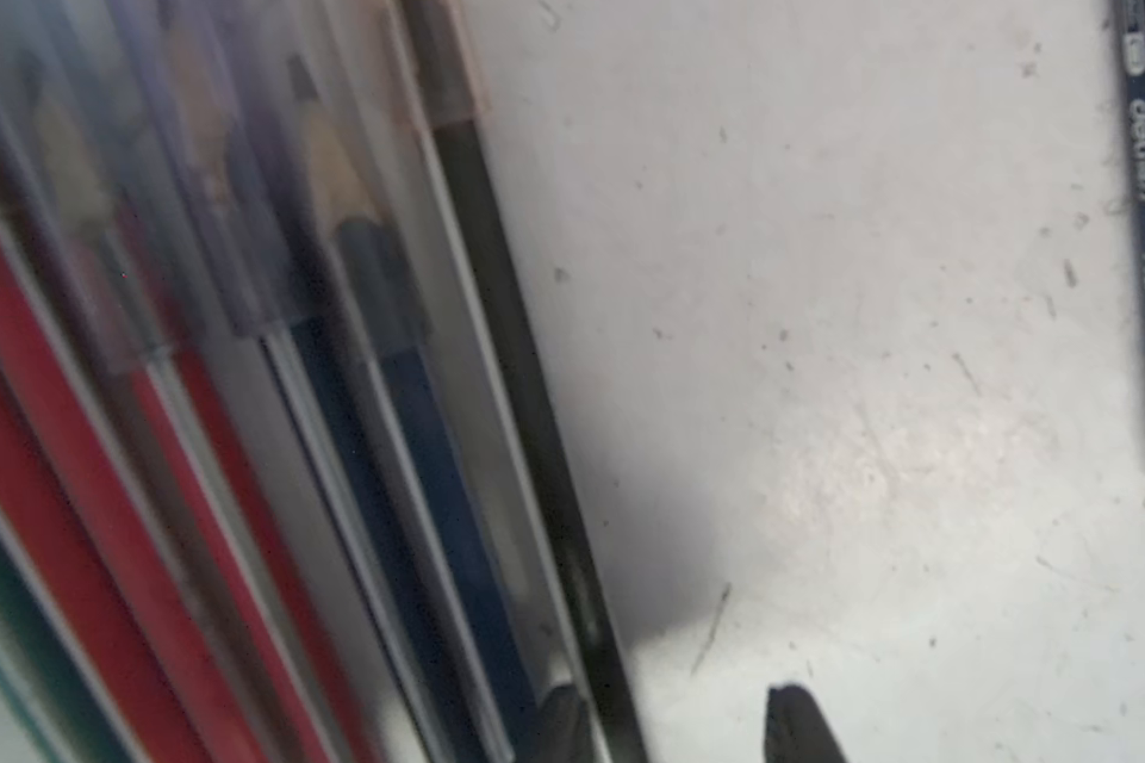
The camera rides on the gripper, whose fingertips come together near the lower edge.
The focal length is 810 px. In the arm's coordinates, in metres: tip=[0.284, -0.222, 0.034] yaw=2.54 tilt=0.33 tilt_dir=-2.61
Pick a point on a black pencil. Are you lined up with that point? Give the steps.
Black pencil: pixel (505, 340)
Where the gripper would land: (673, 642)
Offset right in the image ≈ -0.021 m
Offset up in the image ≈ 0.043 m
Image right, in the arm's axes = (cos(yaw), sin(yaw)) = (cos(2.54), sin(2.54)) = (-0.824, 0.566)
Image up, in the arm's axes = (-sin(yaw), cos(yaw)) = (-0.566, -0.824)
Move = offset right · image right + offset up · image up = -0.021 · (-0.824, 0.566) + 0.043 · (-0.566, -0.824) = (-0.007, -0.047) m
Goal = tip + move = (0.284, -0.222) + (-0.007, -0.047) = (0.277, -0.269) m
Distance to move = √((-0.007)² + (-0.047)²) = 0.048 m
Lined up (within 0.02 m)? 0.048 ≥ 0.02, so no
